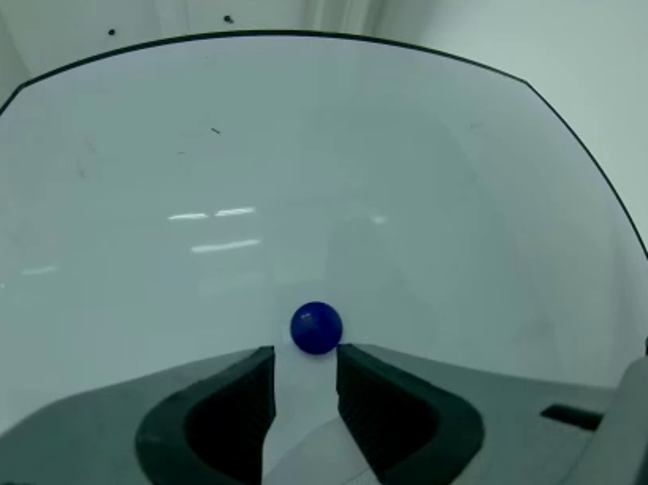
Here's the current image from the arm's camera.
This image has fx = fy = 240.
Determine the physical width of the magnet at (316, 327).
About 2.8 centimetres.

